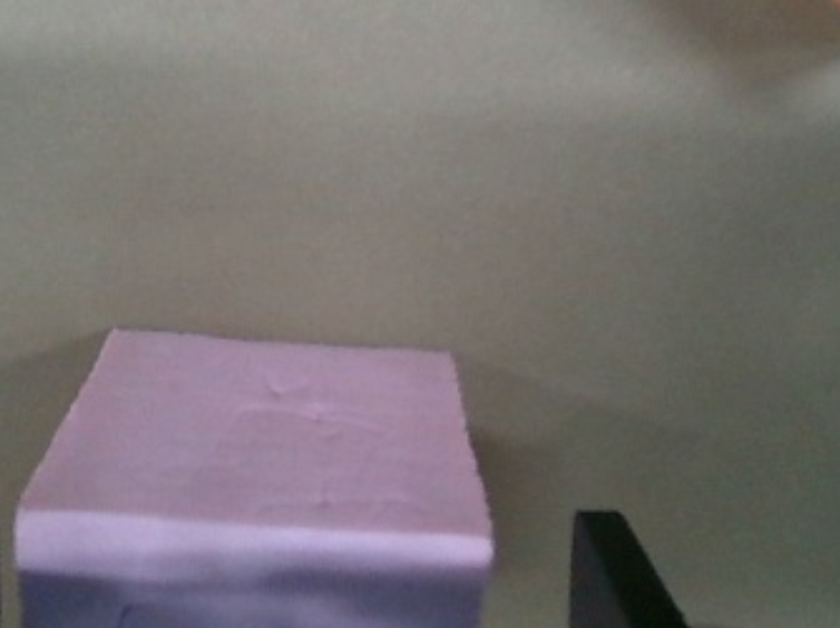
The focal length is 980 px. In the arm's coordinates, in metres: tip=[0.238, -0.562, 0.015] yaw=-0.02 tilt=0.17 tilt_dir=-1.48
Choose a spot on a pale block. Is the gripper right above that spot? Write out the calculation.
Pale block: at (257, 558)
Where the gripper would land: (286, 559)
Gap right in the picture ≈ -0.001 m
Gap up in the picture ≈ 0.024 m
Picture right, in the arm's axes = (cos(yaw), sin(yaw)) = (cos(-0.02), sin(-0.02)) = (1.000, -0.020)
Picture up, in the arm's axes = (-sin(yaw), cos(yaw)) = (0.020, 1.000)
Move = gap right * picture right + gap up * picture up = -0.001 * (1.000, -0.020) + 0.024 * (0.020, 1.000) = (-0.001, 0.024) m
Target = tip + move = (0.238, -0.562) + (-0.001, 0.024) = (0.237, -0.538) m
Distance to move = sqrt((-0.001)^2 + 0.024^2) = 0.024 m
Lined up (within 0.02 m)? 0.024 >= 0.02, so no
